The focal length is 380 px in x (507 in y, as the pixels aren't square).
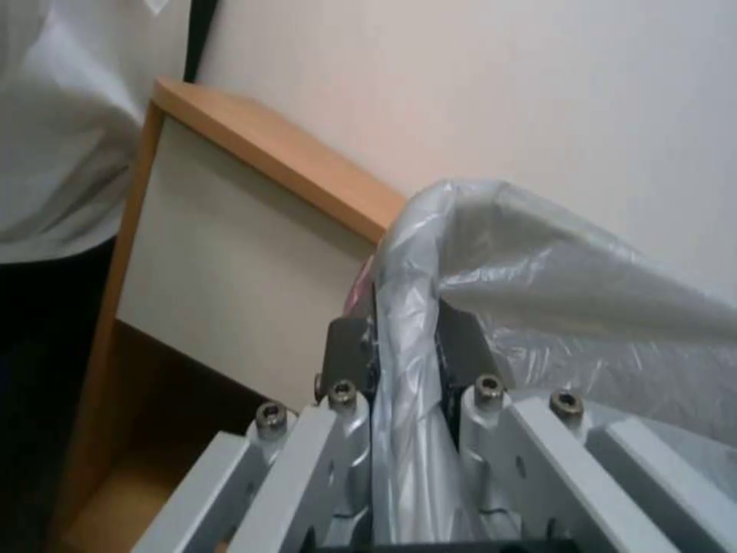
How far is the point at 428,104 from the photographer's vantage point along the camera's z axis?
1.921 feet

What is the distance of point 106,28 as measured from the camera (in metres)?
0.337

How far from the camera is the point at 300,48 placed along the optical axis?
1.892 ft

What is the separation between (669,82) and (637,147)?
75 mm

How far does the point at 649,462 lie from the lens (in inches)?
2.90

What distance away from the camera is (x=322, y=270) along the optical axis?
0.340 metres

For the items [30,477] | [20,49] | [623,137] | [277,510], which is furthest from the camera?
[623,137]

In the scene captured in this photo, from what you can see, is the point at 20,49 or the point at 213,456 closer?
the point at 213,456

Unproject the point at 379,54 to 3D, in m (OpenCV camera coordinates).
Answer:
(0.019, -0.258, 0.569)

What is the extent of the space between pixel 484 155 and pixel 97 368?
554mm

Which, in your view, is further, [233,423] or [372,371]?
[233,423]

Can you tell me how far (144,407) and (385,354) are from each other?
0.555 meters

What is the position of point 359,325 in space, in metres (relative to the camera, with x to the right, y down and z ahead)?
(-0.002, 0.012, 0.128)

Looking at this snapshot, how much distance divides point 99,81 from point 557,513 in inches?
17.03

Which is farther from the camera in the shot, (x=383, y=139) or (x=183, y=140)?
(x=383, y=139)

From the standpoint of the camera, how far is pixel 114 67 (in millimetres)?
361

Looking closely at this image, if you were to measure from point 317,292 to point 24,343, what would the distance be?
1.297 feet

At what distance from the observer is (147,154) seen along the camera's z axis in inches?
12.18

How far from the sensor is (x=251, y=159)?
294 millimetres

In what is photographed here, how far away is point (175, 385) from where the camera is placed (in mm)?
638

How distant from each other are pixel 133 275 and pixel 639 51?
68.7cm

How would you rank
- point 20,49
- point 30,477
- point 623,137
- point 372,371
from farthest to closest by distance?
point 623,137, point 30,477, point 20,49, point 372,371

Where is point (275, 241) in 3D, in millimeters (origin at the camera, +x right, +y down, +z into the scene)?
(-81, -25, 331)
